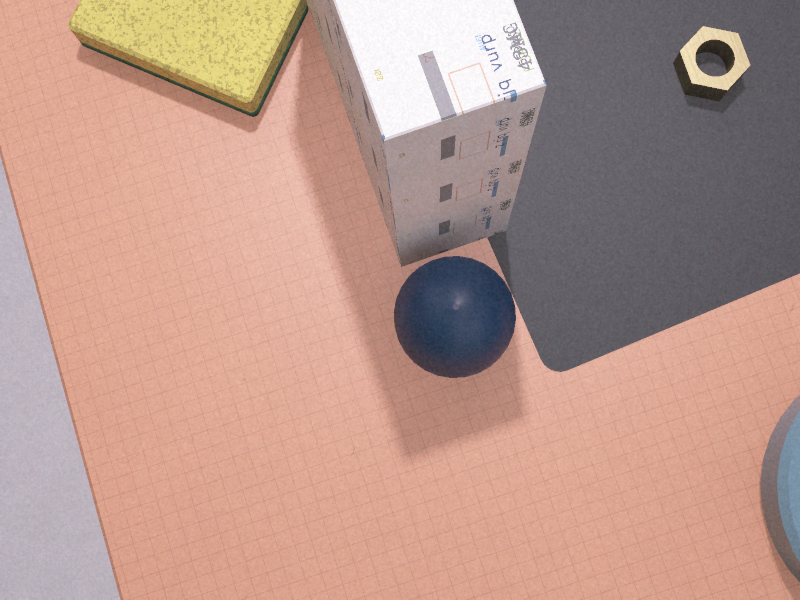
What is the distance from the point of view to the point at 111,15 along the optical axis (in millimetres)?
584

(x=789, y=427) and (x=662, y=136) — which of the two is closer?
(x=789, y=427)

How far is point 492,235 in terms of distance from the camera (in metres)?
0.582

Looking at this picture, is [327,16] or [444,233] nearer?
[327,16]

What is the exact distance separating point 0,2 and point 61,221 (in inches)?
5.16

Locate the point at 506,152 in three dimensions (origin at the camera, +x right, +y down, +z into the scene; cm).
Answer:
(4.2, -5.8, 43.8)

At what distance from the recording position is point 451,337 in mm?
518

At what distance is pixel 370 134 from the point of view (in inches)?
17.30

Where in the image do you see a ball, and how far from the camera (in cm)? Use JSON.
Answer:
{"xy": [454, 316], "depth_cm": 51.6}

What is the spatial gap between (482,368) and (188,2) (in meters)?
0.247

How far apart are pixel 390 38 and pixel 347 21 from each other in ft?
0.053

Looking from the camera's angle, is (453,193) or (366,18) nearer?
(366,18)

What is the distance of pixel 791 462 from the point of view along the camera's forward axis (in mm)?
525

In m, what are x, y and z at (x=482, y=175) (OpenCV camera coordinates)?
(0.034, -0.051, 0.459)

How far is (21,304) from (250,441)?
2.611 feet

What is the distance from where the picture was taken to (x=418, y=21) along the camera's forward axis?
38.0 cm

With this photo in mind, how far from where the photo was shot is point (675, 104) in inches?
23.33

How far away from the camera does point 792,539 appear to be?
52.1cm
